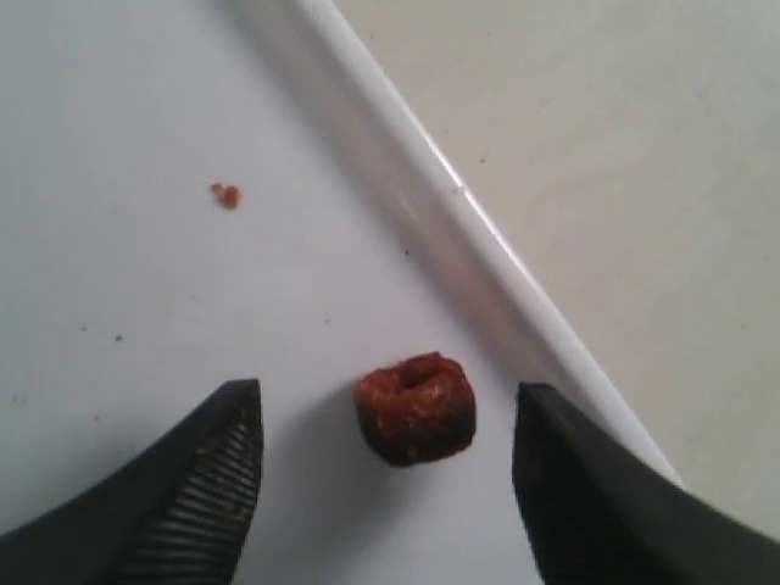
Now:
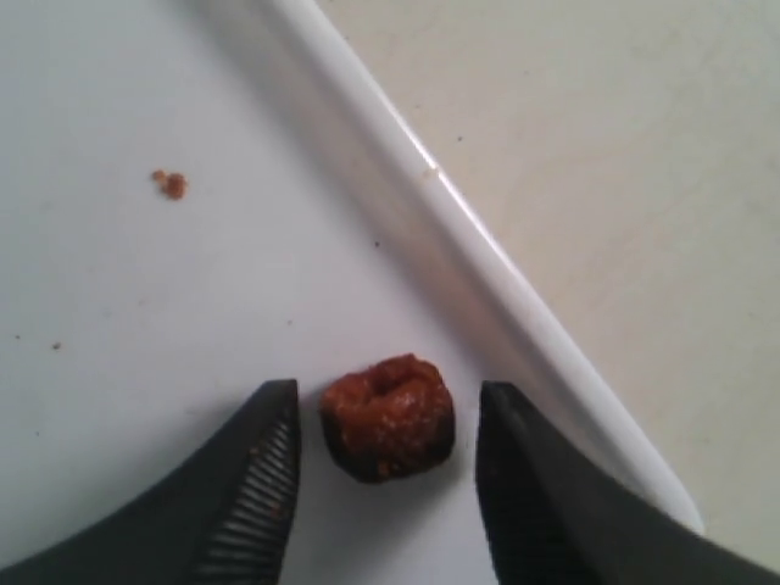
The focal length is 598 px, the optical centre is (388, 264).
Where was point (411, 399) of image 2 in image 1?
[439, 390]
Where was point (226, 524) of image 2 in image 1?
on the gripper
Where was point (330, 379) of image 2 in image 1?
[363, 374]
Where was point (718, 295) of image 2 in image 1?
[714, 304]
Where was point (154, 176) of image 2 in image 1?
[212, 188]
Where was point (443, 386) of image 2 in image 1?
[465, 381]
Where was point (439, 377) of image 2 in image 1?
[462, 373]
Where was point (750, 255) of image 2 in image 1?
[743, 268]
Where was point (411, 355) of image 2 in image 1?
[437, 353]
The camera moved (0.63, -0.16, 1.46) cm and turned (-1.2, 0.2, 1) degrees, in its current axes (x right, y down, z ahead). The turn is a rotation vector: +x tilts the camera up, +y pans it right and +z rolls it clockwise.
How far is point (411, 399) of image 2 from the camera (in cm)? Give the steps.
Same point in image 1: (439, 390)
Lens distortion: small
Without the rotation = (439, 390) rotated by (1.2, -0.2, -1) degrees = (439, 376)
Shift in x = 439 − 411 = 28 px
Pixels from centre = 439 − 388 = 51 px
Depth = (focal length × move right − pixels from centre × move ahead) ÷ shift = (598 × 0.63 − 51 × 1.46) ÷ 28 = (376.74 − 74.46) ÷ 28 = 302.28 ÷ 28 = 10.8 cm
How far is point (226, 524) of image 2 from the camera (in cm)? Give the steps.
Same point in image 1: it moves with the camera, so can't triangulate
Depth by eye ≈ 7.0 cm
